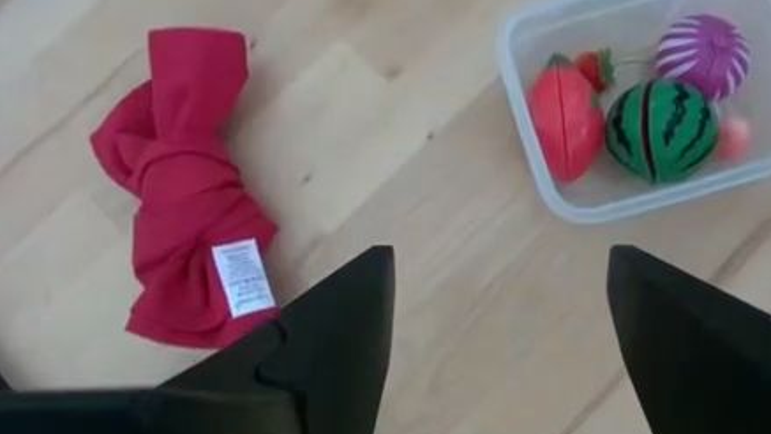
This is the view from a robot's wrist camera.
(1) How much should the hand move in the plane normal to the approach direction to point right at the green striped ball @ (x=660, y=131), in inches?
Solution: 4.0 in right; 1.1 in down
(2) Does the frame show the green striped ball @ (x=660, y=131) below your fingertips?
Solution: no
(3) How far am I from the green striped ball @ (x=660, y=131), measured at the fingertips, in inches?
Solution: 9.1 in
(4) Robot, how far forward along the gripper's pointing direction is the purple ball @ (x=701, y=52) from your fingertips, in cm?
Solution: 24.6 cm
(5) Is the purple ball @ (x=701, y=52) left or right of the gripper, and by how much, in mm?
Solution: 135 mm right
